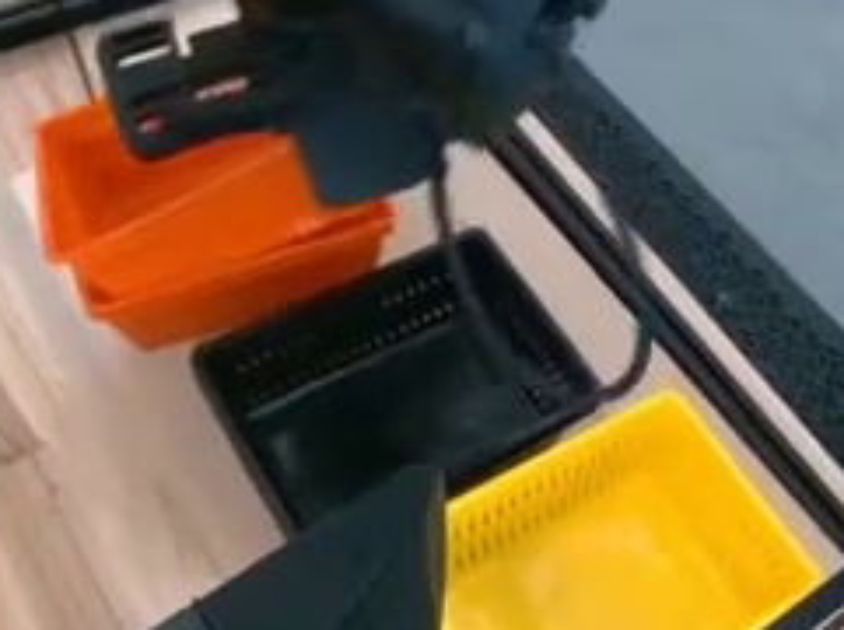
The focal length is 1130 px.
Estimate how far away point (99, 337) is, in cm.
63.6
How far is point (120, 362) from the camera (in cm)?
62.8
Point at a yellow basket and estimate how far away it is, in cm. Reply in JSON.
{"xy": [625, 554], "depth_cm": 54.4}
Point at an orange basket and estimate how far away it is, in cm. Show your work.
Location: (159, 243)
Edges: (40, 185), (301, 237)
Apparent size = √((301 - 40)² + (237 - 185)²) = 266 px
Physical size ≈ 13.1 cm
Distance = focal length × physical size / apparent size = 1130 × 13.1 / 266 = 55.7 cm
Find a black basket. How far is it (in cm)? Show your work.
Location: (362, 390)
Edges: (243, 457), (551, 321)
Apparent size = √((551 - 243)² + (457 - 321)²) = 337 px
Physical size ≈ 16.5 cm
Distance = focal length × physical size / apparent size = 1130 × 16.5 / 337 = 55.3 cm
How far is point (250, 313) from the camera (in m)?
0.573
